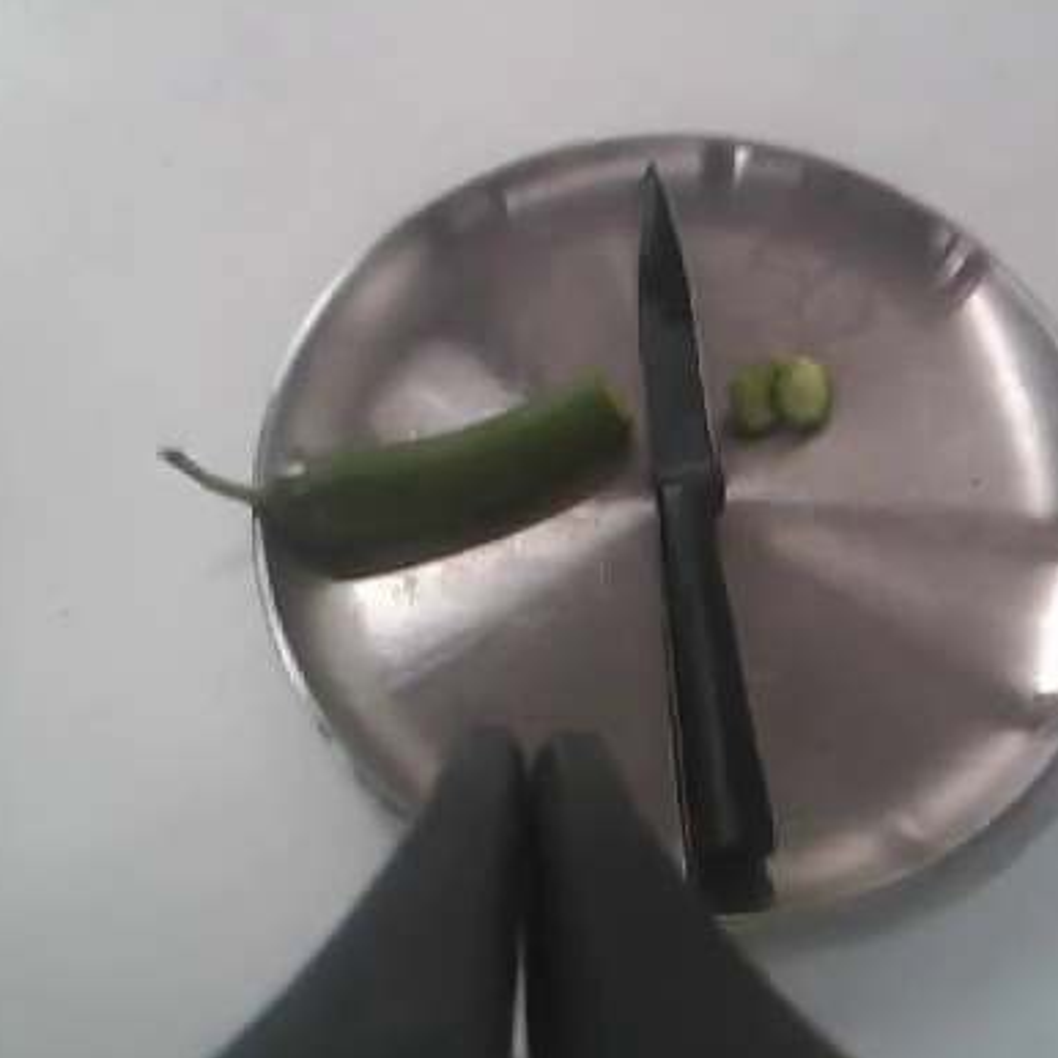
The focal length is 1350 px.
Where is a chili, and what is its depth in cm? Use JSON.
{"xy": [442, 475], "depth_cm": 42.0}
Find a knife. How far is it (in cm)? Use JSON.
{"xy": [689, 585], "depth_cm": 39.4}
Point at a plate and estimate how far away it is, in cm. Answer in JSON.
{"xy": [990, 722], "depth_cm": 38.4}
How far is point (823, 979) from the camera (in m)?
0.361
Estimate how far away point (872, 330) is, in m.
0.446
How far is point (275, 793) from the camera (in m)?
0.398
